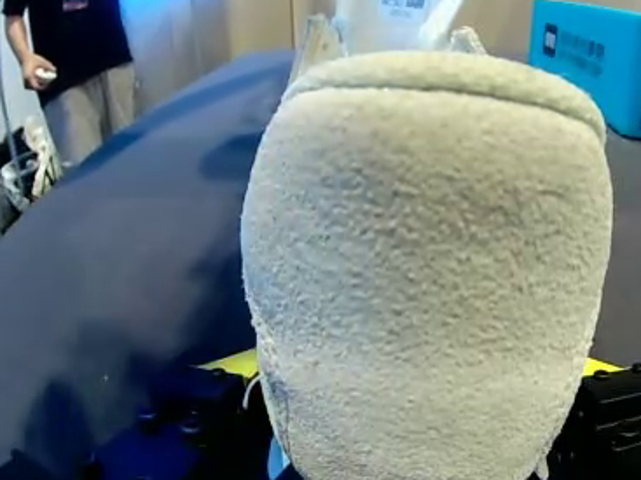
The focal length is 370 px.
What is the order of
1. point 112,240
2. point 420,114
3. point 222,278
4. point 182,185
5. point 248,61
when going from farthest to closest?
point 248,61, point 182,185, point 112,240, point 222,278, point 420,114

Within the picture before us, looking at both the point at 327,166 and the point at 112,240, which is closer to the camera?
the point at 327,166

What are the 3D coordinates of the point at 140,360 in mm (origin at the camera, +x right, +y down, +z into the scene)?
(-90, 57, 157)

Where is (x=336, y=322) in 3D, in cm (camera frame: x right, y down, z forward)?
(0.2, 1.3, 6.0)

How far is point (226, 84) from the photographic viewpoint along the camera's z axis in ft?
1.926

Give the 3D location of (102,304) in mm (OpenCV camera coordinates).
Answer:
(-133, 39, 190)

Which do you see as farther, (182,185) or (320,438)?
(182,185)

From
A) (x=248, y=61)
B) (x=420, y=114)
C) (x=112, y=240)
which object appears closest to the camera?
(x=420, y=114)

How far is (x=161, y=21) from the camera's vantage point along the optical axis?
5.604 feet

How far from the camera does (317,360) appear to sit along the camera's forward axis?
0.205ft

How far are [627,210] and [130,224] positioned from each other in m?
0.365

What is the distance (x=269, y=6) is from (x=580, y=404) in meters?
2.107

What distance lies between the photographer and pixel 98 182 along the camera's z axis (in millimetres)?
331

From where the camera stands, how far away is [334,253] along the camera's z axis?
0.188 feet

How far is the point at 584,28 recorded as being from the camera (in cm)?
32.8

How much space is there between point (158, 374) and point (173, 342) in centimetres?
1.9

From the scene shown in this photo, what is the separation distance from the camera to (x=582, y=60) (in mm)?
350

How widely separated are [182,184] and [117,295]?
127 millimetres

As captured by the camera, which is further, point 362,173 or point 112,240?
point 112,240

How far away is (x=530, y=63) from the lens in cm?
53.7

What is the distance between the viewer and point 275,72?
61.5 cm

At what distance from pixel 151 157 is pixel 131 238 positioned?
0.149 meters

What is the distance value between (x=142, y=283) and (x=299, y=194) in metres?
0.180
